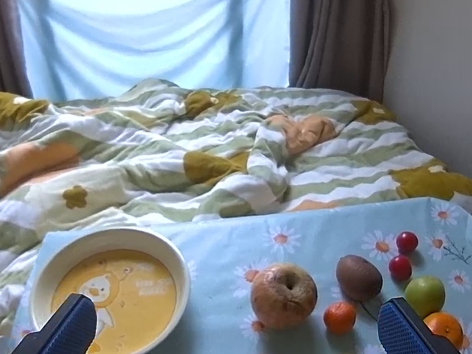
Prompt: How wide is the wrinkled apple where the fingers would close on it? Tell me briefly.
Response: Edge to edge, the wrinkled apple spans 6.9 centimetres.

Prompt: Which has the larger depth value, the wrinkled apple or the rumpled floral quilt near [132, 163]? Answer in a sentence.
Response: Checking the wrinkled apple against the rumpled floral quilt, the farther from the camera turns out to be the rumpled floral quilt.

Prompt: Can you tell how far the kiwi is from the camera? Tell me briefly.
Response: The kiwi sits 36.7 centimetres from the camera.

